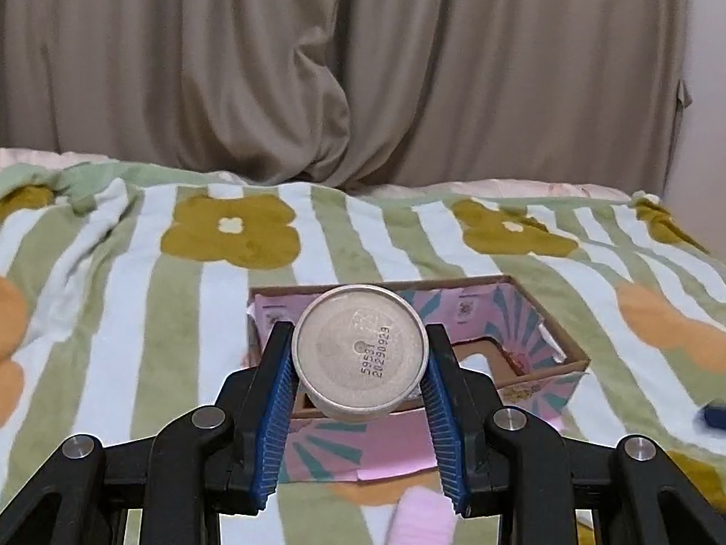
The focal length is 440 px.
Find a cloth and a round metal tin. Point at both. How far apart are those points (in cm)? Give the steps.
Cloth: pixel (418, 526), depth ≈ 31.0 cm
Round metal tin: pixel (359, 351), depth ≈ 10.4 cm
Gap in the image plane ≈ 22.6 cm
Depth gap = 31.0 - 10.4 = 20.6 cm
Total distance = sqrt(gap in the image plane^2 + depth gap^2) = sqrt(22.6^2 + 20.6^2) = 30.6 cm
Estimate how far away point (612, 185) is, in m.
1.236
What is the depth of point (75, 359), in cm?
45.1
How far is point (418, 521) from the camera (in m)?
0.315
